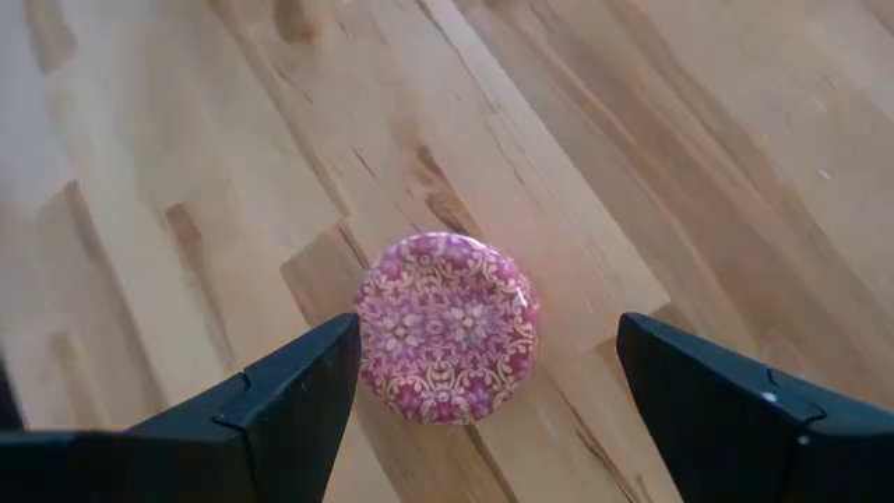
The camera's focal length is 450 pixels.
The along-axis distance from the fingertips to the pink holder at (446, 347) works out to 2.7 cm.
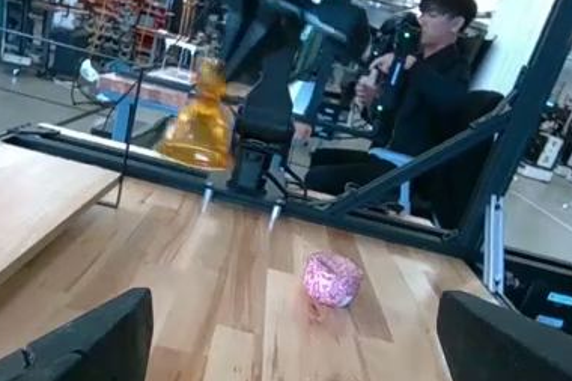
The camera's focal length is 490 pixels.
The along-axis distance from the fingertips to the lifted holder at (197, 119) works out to 33.0 cm.
